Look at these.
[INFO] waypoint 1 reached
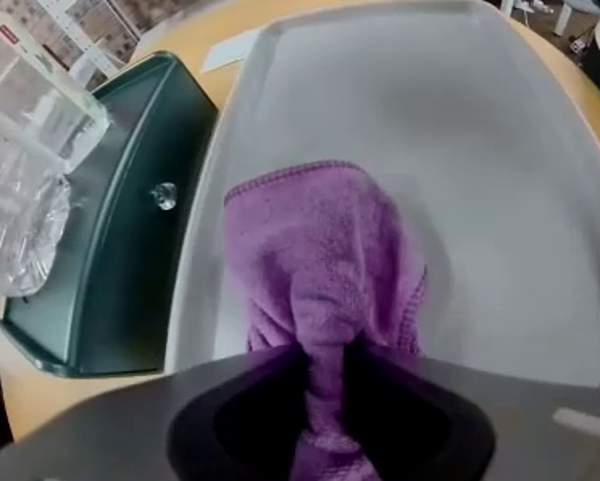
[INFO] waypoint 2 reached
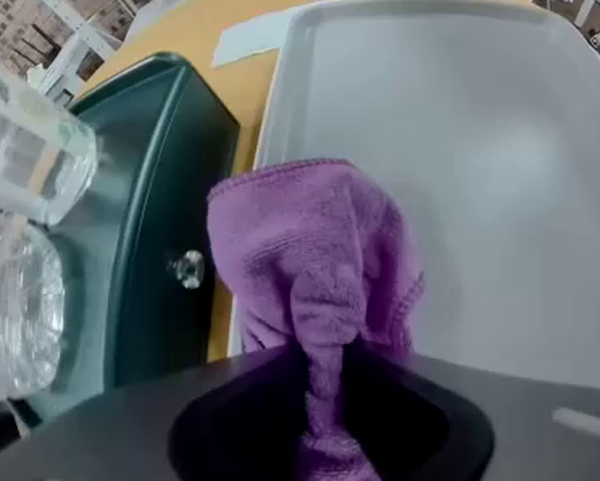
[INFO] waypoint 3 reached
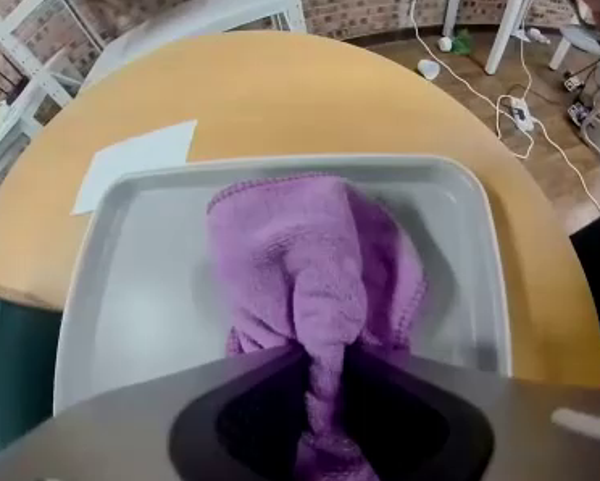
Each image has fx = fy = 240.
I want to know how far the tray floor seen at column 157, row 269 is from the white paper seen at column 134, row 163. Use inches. 5.3 inches
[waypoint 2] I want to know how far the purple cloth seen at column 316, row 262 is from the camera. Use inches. 3.8 inches
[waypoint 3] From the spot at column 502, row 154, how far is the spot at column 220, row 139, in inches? 9.0 inches
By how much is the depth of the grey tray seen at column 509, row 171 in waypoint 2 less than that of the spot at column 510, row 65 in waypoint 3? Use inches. 35.6 inches
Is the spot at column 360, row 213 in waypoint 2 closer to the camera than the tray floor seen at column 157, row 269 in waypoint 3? yep
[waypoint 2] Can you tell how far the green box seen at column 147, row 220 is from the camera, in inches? 4.2 inches
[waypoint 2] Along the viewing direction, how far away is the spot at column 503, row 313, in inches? 3.9 inches
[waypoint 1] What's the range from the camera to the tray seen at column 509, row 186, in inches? 4.4 inches
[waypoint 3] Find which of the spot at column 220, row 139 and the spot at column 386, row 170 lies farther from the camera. the spot at column 220, row 139
